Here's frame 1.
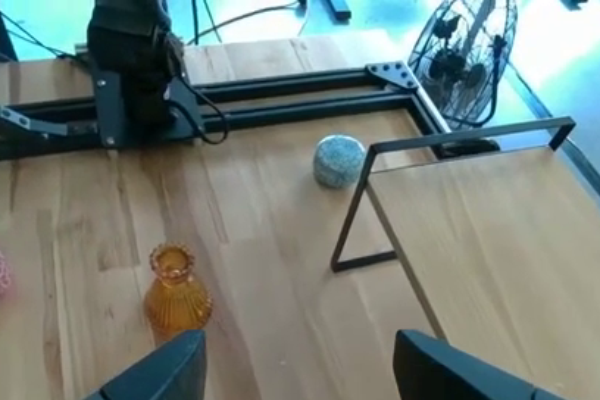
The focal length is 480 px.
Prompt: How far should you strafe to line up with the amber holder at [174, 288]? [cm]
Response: left: 9.4

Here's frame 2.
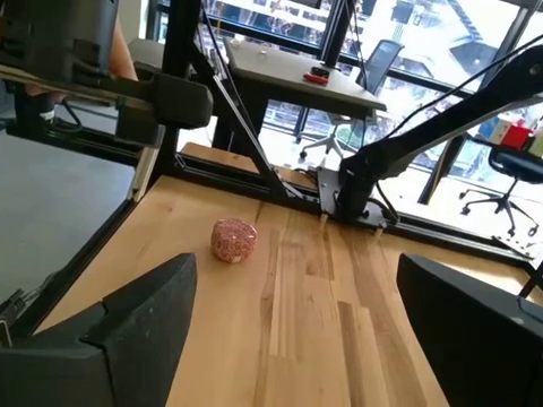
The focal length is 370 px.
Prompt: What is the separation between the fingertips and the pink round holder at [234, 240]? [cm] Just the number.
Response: 38.9

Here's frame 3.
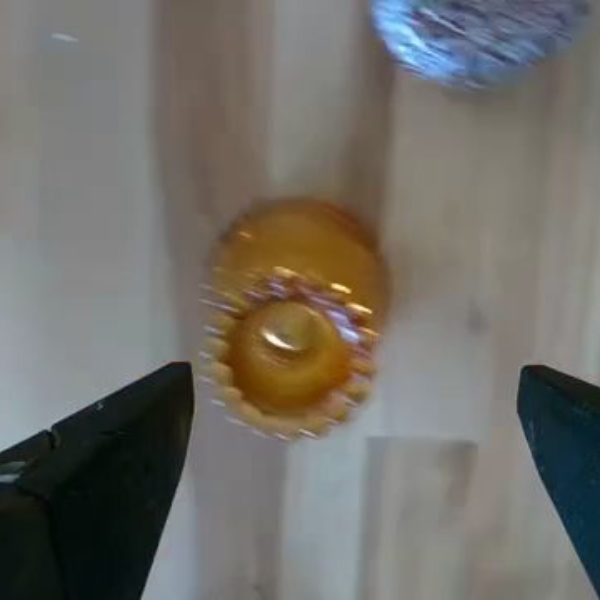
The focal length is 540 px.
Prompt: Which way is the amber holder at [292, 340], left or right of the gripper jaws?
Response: left

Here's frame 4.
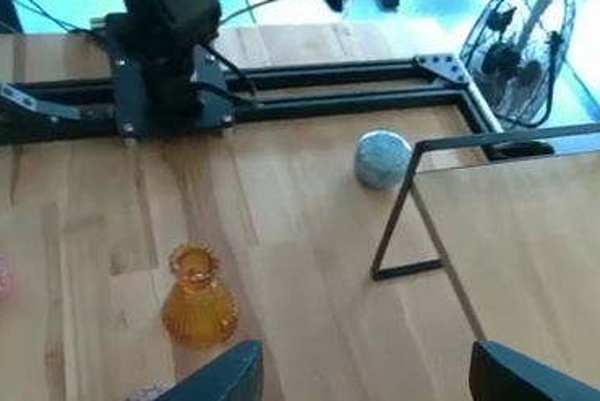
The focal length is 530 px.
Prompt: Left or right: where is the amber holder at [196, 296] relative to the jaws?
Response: left

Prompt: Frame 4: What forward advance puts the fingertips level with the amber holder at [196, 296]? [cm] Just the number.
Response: 30.8

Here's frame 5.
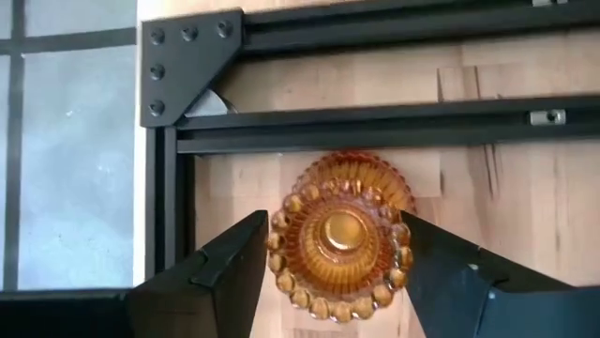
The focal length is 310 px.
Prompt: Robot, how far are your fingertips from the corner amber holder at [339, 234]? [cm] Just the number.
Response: 1.2

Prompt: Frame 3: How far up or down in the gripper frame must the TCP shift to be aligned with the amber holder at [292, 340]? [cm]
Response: up: 0.8

